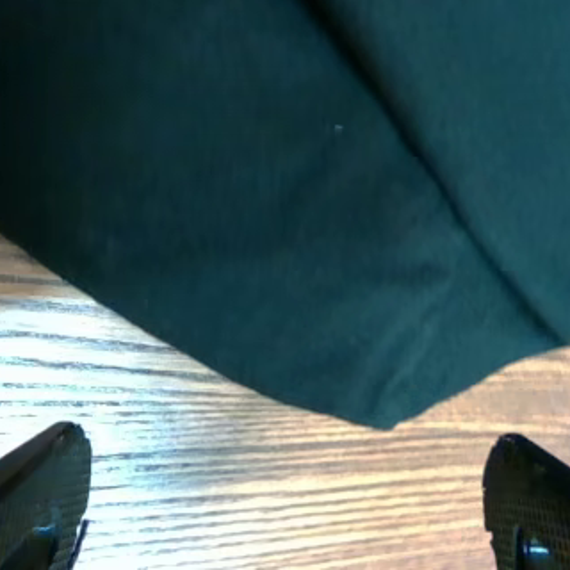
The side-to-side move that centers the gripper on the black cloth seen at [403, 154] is 1.1in right.
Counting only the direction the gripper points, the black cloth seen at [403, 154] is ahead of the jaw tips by 2.5in.
